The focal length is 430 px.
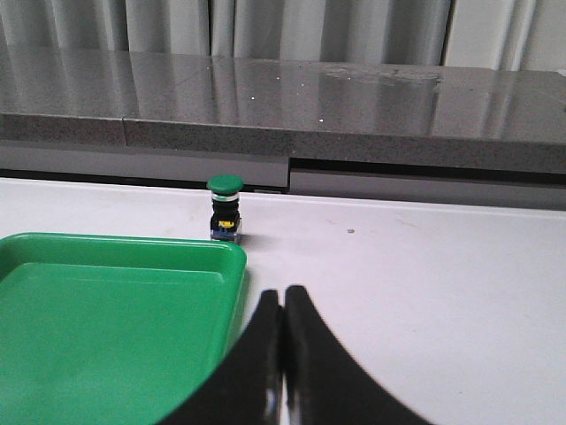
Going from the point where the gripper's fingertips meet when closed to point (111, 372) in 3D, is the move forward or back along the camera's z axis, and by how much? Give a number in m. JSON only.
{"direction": "forward", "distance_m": 0.216}

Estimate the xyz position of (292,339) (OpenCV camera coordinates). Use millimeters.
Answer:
(1, 28, 89)

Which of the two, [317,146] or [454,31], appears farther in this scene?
[454,31]

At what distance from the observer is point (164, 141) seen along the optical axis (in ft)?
1.961

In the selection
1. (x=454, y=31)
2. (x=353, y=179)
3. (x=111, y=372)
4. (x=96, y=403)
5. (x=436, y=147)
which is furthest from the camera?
(x=454, y=31)

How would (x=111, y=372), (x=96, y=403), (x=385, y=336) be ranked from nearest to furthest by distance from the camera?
(x=96, y=403), (x=111, y=372), (x=385, y=336)

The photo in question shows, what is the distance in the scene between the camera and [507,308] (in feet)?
1.349

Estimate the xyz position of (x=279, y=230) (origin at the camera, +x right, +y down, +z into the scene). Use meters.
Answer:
(-0.008, 0.034, 0.529)

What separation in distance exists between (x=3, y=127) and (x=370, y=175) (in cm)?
51.6

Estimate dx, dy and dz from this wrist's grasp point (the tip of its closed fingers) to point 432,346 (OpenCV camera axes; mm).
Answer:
(122, 88, 248)

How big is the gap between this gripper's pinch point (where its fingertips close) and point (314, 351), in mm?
36

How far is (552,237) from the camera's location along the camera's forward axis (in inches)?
20.86

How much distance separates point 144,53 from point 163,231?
738 millimetres

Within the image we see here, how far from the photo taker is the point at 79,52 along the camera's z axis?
1.061 meters

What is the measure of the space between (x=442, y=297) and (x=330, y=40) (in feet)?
2.753

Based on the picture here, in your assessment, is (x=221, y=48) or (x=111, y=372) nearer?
(x=111, y=372)

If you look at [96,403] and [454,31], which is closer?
[96,403]

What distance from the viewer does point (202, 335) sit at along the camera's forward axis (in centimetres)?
37.2

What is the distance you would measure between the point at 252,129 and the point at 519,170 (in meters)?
0.357

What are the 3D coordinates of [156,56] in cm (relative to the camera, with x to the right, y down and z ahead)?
(-31.7, -35.7, 106.2)

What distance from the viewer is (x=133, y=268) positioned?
17.78 inches

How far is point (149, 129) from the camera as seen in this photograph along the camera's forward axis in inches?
23.30

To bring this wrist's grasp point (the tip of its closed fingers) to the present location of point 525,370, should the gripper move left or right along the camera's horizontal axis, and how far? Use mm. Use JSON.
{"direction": "right", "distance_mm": 188}

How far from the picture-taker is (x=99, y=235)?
455 mm

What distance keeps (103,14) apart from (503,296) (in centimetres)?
107.5

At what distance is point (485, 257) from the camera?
48.8cm

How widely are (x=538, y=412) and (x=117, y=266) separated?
39.2cm
